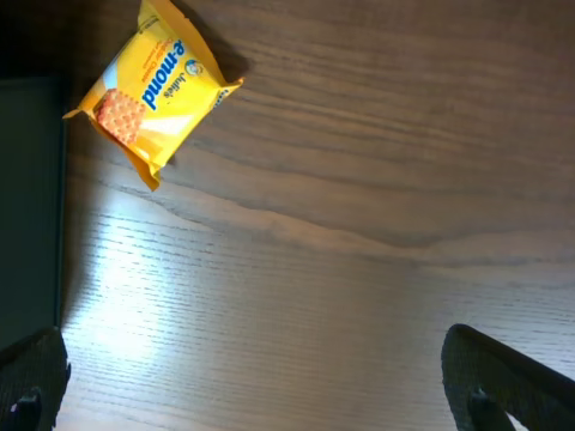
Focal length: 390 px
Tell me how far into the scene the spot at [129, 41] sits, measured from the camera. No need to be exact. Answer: ~175 mm
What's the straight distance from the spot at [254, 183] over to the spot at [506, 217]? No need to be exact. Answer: ~159 mm
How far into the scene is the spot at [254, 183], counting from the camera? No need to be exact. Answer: ~230 mm
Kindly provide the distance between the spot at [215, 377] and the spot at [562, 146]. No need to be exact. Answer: ~269 mm
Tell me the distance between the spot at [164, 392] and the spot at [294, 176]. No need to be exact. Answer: ~189 mm
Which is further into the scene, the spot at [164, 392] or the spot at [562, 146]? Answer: the spot at [164, 392]
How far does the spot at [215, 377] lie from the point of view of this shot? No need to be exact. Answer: ~281 mm
